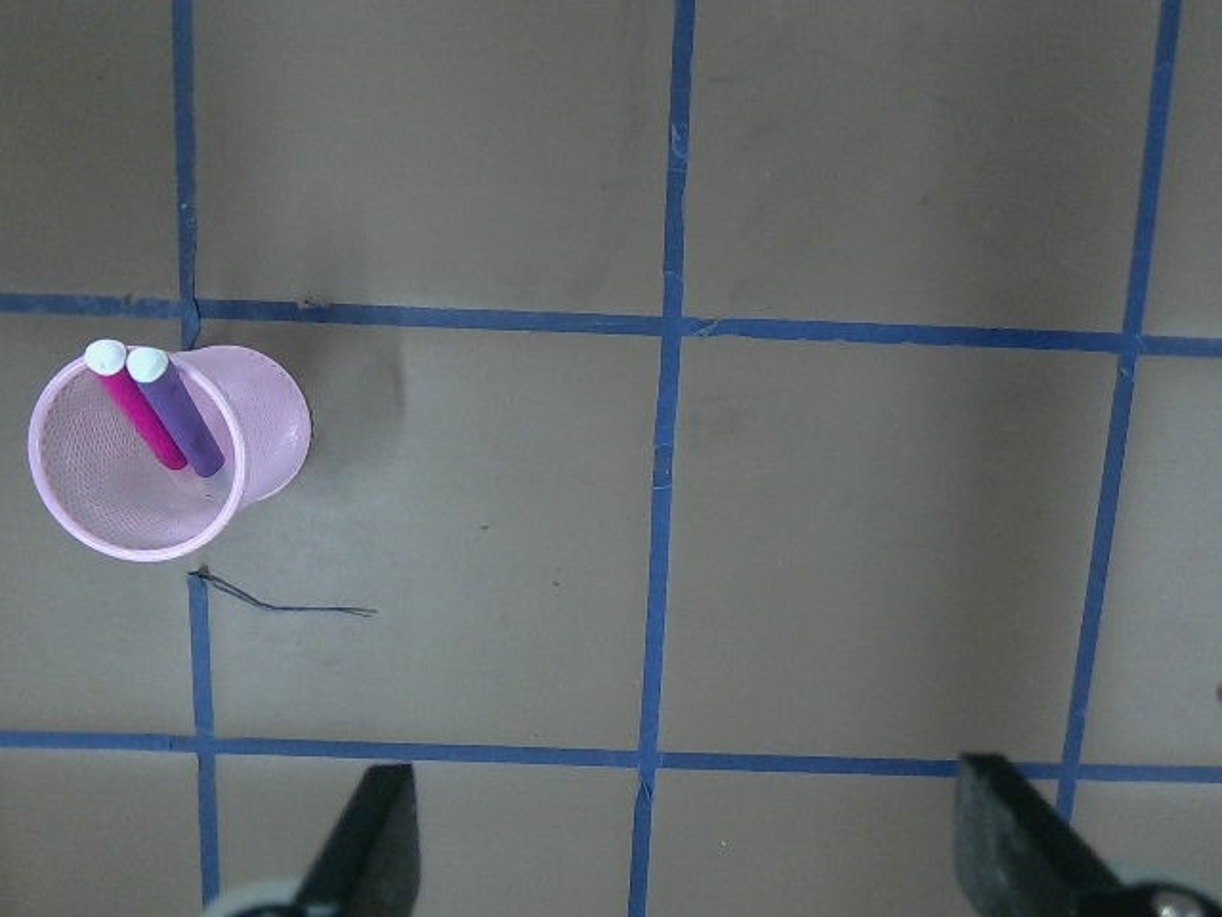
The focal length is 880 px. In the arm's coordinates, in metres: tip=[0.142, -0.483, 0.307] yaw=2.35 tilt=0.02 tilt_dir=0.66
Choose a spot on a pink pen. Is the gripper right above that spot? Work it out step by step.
Pink pen: pixel (104, 354)
Where the gripper would land: (640, 502)
Offset right in the picture ≈ -0.208 m
Offset up in the picture ≈ 0.082 m
Picture right, in the arm's axes = (cos(yaw), sin(yaw)) = (cos(2.35), sin(2.35)) = (-0.703, 0.711)
Picture up, in the arm's axes = (-sin(yaw), cos(yaw)) = (-0.711, -0.703)
Move = offset right × picture right + offset up × picture up = -0.208 × (-0.703, 0.711) + 0.082 × (-0.711, -0.703) = (0.088, -0.206) m
New position = tip + move = (0.142, -0.483) + (0.088, -0.206) = (0.230, -0.689) m
Distance to move = √(0.088² + (-0.206)²) = 0.224 m
Lined up (within 0.02 m)? 0.224 ≥ 0.02, so no
